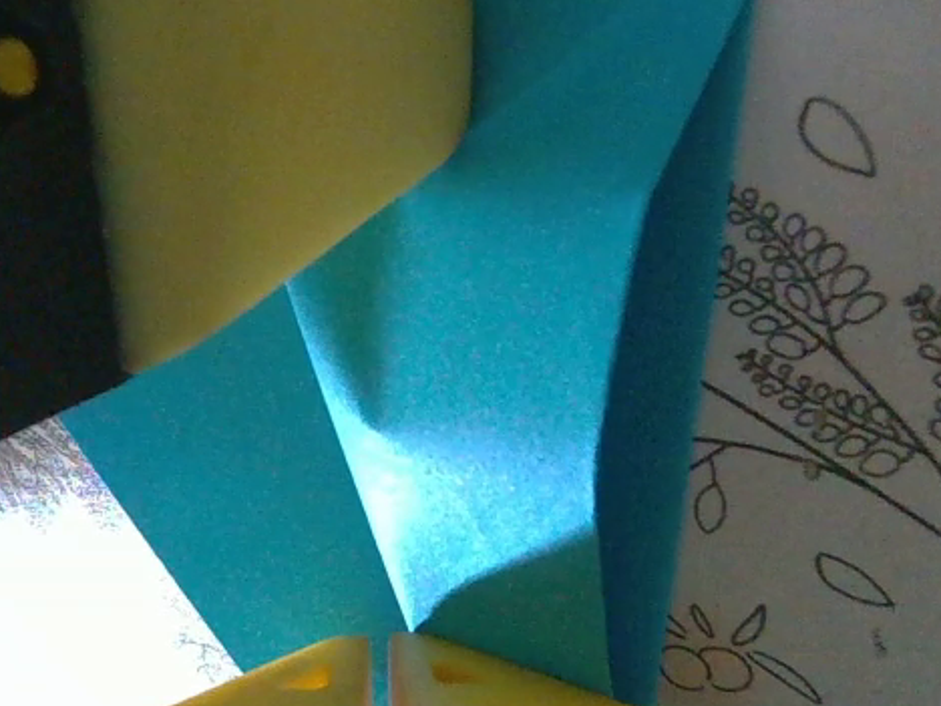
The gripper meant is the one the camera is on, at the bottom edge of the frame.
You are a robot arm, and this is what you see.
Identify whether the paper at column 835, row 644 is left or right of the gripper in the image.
right
